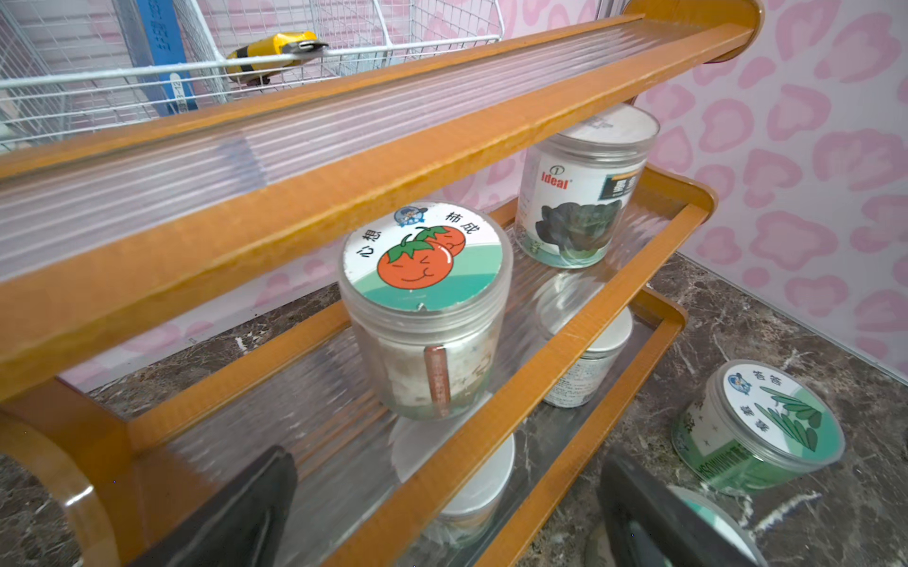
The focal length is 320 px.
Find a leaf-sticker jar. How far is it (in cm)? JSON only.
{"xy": [584, 166], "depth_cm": 20.9}
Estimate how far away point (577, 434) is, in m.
0.31
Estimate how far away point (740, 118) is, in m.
0.47
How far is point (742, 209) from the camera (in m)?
0.51
